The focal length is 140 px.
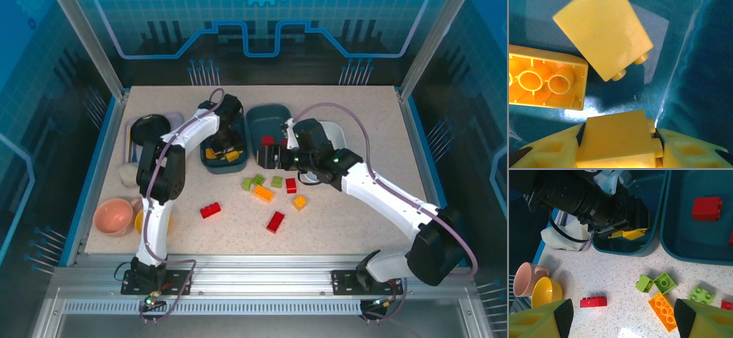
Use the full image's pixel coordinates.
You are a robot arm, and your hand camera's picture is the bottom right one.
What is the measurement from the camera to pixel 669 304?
244 millimetres

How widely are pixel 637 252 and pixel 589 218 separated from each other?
0.10 meters

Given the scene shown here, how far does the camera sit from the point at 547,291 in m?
0.46

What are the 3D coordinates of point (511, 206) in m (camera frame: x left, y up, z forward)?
(0.434, 0.194, 0.535)

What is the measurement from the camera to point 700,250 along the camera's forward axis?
0.845ft

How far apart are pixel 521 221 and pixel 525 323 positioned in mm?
650

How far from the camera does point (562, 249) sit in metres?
0.49

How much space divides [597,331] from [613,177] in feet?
1.12

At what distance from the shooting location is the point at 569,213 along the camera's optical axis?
0.641 feet

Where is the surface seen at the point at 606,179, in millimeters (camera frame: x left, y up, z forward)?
(28, 141, 252)

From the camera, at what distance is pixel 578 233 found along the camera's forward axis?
43.8 cm

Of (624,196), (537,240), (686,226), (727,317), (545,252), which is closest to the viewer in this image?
(727,317)

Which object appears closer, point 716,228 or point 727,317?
point 727,317

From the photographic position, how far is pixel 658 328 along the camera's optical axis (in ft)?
0.87

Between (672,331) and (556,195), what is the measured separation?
0.937 ft

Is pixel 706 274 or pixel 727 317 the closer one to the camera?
pixel 727 317

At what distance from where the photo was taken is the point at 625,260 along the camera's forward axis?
1.137 feet
